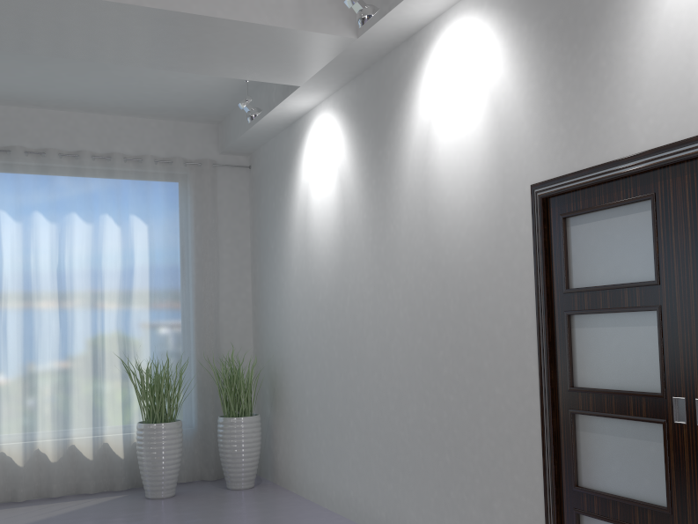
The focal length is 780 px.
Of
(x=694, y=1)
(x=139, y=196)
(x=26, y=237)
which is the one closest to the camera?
(x=694, y=1)

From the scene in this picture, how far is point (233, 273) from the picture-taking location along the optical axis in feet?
25.8

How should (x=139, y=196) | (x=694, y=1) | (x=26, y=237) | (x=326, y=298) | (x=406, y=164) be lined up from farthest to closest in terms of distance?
(x=139, y=196) → (x=26, y=237) → (x=326, y=298) → (x=406, y=164) → (x=694, y=1)

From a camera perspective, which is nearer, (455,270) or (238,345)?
(455,270)

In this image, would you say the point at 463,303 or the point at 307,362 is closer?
the point at 463,303

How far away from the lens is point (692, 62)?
291cm

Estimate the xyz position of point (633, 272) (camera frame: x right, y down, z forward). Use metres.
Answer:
(1.18, 0.04, 3.21)

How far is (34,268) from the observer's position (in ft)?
23.2

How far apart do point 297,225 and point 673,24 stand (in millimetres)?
4125

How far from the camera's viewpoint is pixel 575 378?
352 centimetres

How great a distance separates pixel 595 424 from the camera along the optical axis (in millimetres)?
3398

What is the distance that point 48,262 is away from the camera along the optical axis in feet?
23.2

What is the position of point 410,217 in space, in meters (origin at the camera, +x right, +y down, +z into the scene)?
(0.39, -0.28, 4.89)

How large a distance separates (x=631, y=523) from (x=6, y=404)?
5.55m

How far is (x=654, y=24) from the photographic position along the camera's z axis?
3086mm

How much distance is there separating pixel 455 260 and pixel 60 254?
4191 mm

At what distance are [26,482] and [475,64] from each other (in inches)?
207

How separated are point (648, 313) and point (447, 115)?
1846 millimetres

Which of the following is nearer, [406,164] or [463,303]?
[463,303]

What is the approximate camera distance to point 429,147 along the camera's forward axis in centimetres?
468

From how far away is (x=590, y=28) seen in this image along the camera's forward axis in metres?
3.42

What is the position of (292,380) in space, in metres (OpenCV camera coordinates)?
(-0.49, 1.03, 6.81)

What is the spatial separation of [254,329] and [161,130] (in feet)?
7.02
